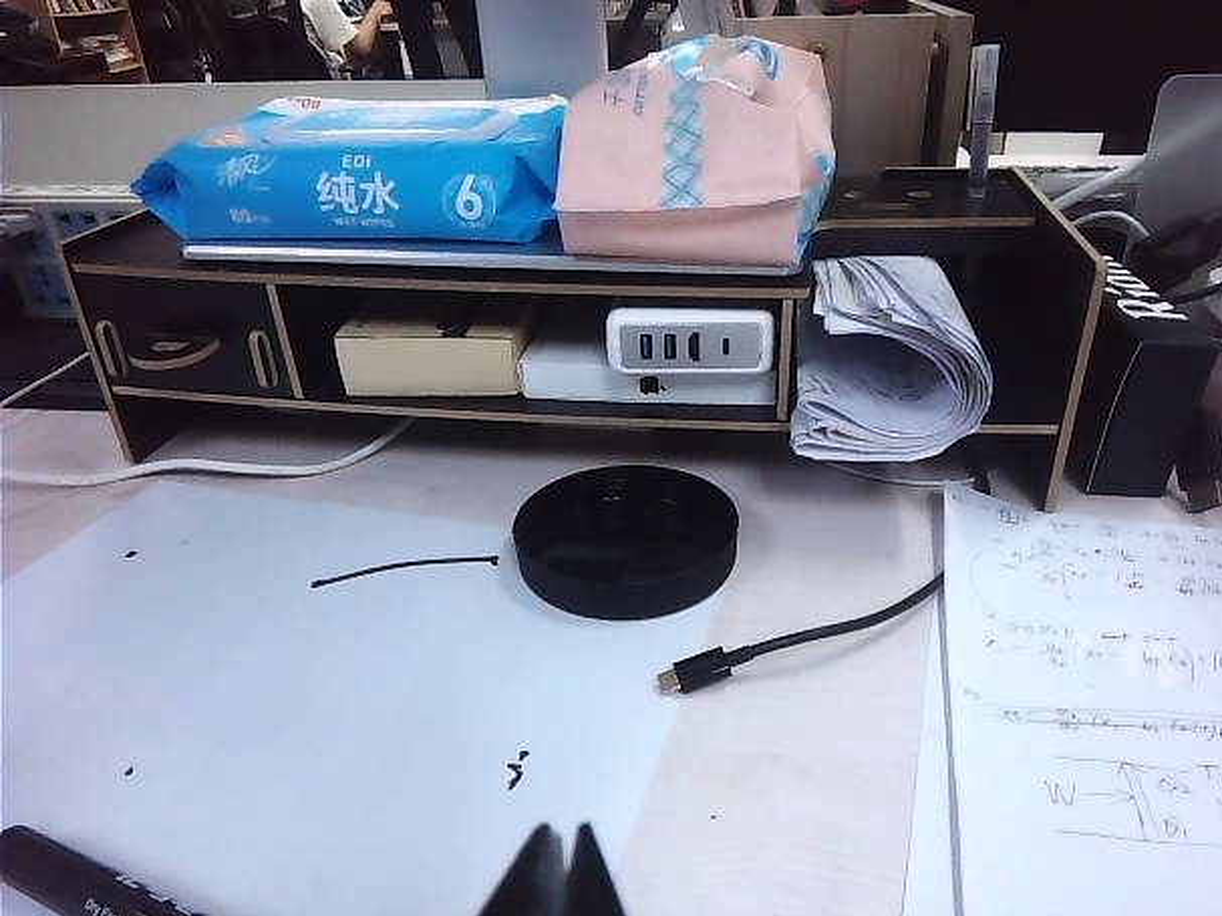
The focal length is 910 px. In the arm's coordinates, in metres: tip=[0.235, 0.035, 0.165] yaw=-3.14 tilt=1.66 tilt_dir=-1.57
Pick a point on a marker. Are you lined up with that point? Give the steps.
Marker: at (143, 914)
Where the gripper would land if it went straight down: below the picture
Offset right in the picture ≈ -0.133 m
Offset up in the picture ≈ 0.095 m
Picture right, in the arm's axes = (cos(yaw), sin(yaw)) = (cos(-3.14), sin(-3.14)) = (-1.000, -0.002)
Picture up, in the arm's axes = (-sin(yaw), cos(yaw)) = (0.002, -1.000)
Move = offset right · picture right + offset up · picture up = -0.133 · (-1.000, -0.002) + 0.095 · (0.002, -1.000) = (0.133, -0.095) m
Goal = tip + move = (0.235, 0.035) + (0.133, -0.095) = (0.368, -0.060) m
Length of the move = √(0.133² + (-0.095)²) = 0.163 m
Lined up (within 0.02 m)? 0.163 ≥ 0.02, so no
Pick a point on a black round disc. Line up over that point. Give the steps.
Black round disc: at (623, 540)
Where the gripper would land if it went straight down: below the picture
Offset right in the picture ≈ -0.015 m
Offset up in the picture ≈ 0.276 m
Picture right, in the arm's axes = (cos(yaw), sin(yaw)) = (cos(-3.14), sin(-3.14)) = (-1.000, -0.002)
Picture up, in the arm's axes = (-sin(yaw), cos(yaw)) = (0.002, -1.000)
Move = offset right · picture right + offset up · picture up = -0.015 · (-1.000, -0.002) + 0.276 · (0.002, -1.000) = (0.016, -0.276) m
Goal = tip + move = (0.235, 0.035) + (0.016, -0.276) = (0.251, -0.241) m
Length of the move = √(0.016² + (-0.276)²) = 0.276 m
Lined up before the move (within 0.02 m)? 0.276 ≥ 0.02, so no
